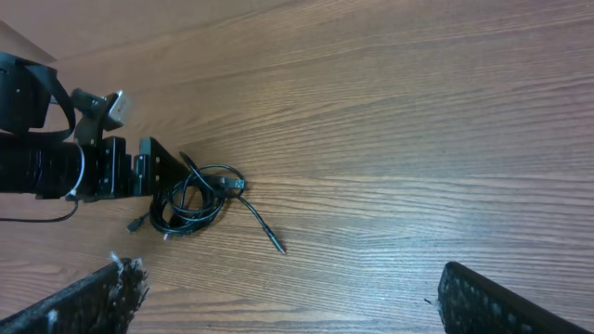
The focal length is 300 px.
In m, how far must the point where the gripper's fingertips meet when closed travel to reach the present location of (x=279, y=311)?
0.294

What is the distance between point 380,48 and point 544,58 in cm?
20.7

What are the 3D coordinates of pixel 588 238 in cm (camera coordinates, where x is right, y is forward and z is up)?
(27.7, 28.1, -6.9)

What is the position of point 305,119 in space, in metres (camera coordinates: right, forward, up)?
(0.018, 0.460, 0.071)

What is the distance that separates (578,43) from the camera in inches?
14.22

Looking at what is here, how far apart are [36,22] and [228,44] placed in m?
0.552

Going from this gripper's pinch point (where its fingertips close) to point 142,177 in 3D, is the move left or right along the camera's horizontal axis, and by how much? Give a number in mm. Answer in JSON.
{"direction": "left", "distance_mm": 168}

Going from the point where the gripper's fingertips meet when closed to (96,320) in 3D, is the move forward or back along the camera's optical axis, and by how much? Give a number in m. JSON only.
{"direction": "back", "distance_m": 0.022}

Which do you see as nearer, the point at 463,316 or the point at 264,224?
the point at 463,316

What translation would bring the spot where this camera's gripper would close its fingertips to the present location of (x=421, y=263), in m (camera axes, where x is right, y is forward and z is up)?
(0.137, 0.227, -0.071)

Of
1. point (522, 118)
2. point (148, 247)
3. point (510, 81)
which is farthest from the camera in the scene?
point (148, 247)

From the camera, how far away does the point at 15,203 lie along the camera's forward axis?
0.642 metres

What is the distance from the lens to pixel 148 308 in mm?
419

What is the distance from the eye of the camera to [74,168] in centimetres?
30.8

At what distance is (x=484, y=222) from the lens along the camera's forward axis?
317 millimetres

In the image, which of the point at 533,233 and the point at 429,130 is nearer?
the point at 533,233

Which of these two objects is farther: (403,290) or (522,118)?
(522,118)

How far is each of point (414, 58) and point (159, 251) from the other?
1.557 ft

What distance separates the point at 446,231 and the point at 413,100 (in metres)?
0.179

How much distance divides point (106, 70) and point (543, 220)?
2.955 ft

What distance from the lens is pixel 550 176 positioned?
313mm

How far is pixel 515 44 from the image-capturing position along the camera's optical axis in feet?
1.277

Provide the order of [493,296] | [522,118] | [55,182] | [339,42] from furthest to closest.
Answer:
1. [339,42]
2. [522,118]
3. [55,182]
4. [493,296]

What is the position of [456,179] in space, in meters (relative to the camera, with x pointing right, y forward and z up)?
(0.187, 0.345, -0.016)

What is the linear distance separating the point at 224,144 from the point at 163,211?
0.144 meters

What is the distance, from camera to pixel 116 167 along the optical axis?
12.81 inches

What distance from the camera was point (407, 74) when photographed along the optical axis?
1.404 feet
